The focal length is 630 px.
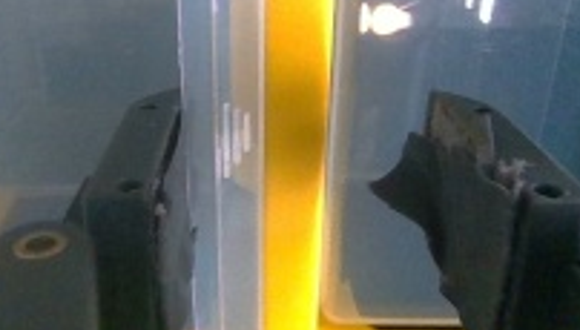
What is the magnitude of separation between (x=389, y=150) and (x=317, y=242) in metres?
0.024

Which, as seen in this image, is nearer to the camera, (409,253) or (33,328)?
(33,328)

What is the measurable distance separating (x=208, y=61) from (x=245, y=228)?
0.140 feet

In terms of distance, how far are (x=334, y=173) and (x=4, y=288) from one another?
0.229 ft

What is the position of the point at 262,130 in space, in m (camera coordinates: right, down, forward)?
(-0.005, -0.006, 0.108)

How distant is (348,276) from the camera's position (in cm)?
13.7

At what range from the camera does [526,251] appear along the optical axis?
76 millimetres

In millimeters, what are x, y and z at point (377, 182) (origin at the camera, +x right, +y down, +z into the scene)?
(15, 3, 114)

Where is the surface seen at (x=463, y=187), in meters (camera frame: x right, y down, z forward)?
(0.024, 0.003, 0.090)

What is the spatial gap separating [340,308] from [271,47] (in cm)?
6.5

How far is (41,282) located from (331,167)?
70 millimetres

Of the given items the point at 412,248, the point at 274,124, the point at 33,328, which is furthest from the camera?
the point at 412,248

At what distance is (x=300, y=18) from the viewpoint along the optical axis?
10.1 cm

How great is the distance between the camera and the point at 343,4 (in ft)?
0.360

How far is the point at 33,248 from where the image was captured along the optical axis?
65 millimetres

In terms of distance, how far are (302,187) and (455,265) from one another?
0.033 m

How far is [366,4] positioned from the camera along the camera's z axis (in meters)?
0.112

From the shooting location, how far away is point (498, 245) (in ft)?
0.263

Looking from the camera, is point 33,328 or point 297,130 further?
point 297,130

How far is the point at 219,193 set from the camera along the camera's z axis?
10.7cm

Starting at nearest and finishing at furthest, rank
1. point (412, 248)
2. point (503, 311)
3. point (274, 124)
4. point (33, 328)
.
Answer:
1. point (33, 328)
2. point (503, 311)
3. point (274, 124)
4. point (412, 248)

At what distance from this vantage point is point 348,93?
0.392 ft

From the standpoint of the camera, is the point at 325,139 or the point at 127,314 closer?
the point at 127,314
